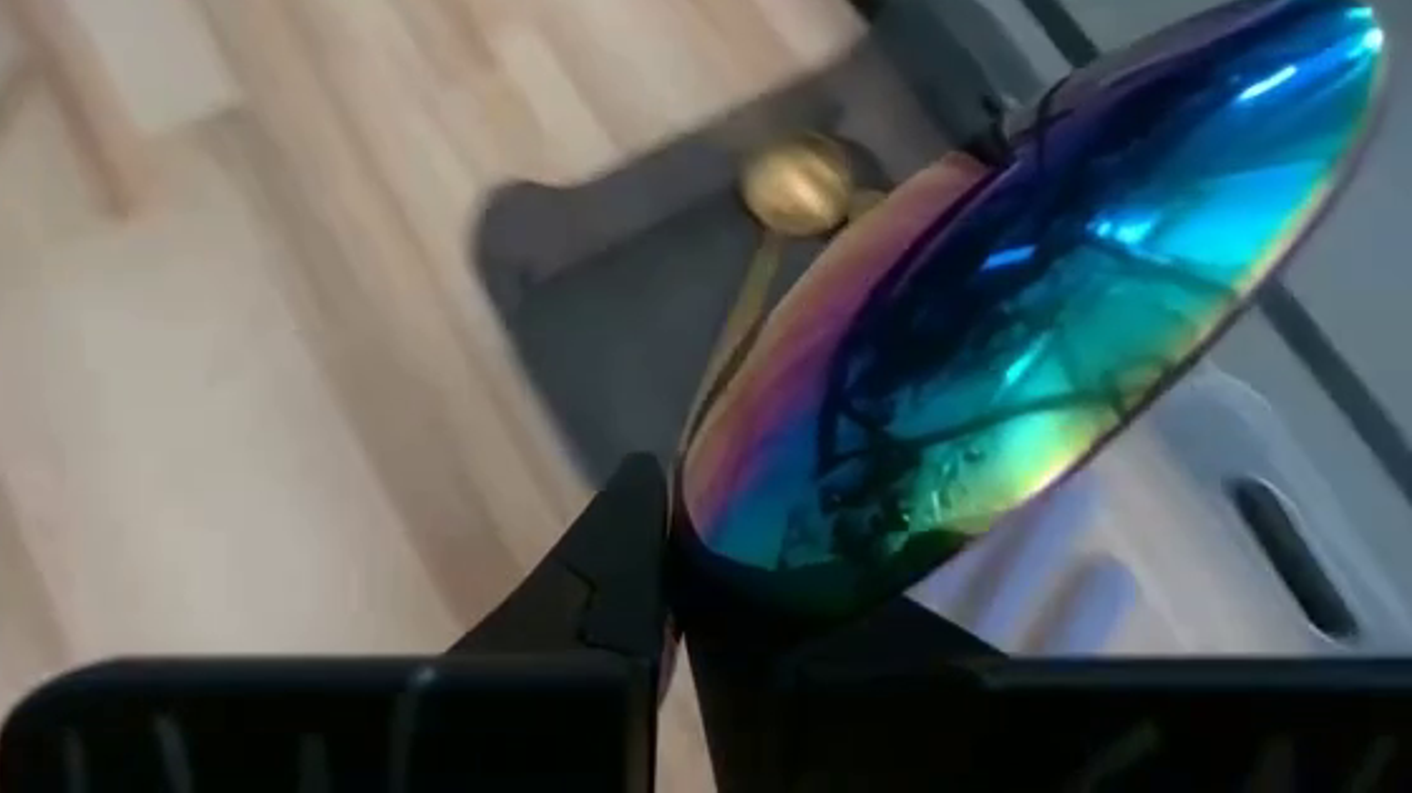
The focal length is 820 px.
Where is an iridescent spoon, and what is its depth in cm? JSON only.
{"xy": [1005, 305], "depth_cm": 6.4}
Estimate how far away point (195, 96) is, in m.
0.314
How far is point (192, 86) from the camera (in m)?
0.315
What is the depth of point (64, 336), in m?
0.285
